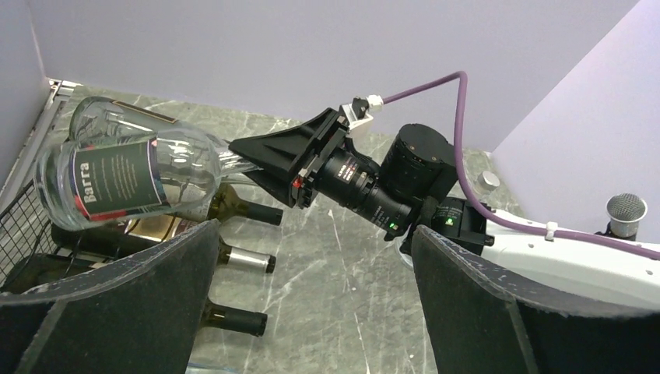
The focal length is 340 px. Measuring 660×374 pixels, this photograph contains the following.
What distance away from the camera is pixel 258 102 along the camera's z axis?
796 millimetres

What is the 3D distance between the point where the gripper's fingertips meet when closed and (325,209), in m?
0.55

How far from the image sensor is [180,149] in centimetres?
33.4

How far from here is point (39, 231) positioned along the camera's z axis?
18.50 inches

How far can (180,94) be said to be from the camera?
0.74 metres

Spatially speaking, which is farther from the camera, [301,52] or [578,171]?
[578,171]

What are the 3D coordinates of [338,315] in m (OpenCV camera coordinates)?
(0.016, 0.209, 0.555)

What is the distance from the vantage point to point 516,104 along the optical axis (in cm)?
95.4

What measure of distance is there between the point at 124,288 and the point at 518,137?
1150 millimetres

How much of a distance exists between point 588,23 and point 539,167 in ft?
1.21

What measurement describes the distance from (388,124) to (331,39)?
30.2 cm

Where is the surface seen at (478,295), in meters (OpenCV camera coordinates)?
(0.038, 0.027, 0.084)

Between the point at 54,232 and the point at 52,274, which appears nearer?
the point at 52,274

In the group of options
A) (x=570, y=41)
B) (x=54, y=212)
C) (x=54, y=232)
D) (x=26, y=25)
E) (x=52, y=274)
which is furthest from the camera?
(x=570, y=41)

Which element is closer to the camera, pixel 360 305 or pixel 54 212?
pixel 54 212

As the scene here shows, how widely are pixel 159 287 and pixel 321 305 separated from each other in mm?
490

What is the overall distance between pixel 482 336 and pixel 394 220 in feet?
0.91

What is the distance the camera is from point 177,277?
0.11 meters

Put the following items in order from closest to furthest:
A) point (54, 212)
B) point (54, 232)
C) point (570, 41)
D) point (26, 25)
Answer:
point (54, 212) → point (54, 232) → point (26, 25) → point (570, 41)

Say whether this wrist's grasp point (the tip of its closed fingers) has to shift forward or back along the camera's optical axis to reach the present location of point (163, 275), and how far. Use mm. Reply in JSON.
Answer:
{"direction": "back", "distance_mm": 51}

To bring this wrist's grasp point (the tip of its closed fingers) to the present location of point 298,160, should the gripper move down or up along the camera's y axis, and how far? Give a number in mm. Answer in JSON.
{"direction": "up", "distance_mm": 48}

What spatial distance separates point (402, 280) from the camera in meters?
0.65

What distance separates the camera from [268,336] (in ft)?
1.62

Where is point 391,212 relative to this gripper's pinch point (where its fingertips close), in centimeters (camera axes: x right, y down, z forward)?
(7.2, 0.7, 20.7)

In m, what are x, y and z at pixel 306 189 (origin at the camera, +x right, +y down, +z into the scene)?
(-0.025, 0.001, 0.365)

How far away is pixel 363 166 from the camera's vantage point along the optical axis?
36.7 cm

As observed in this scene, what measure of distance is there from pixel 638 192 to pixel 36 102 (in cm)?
125.5
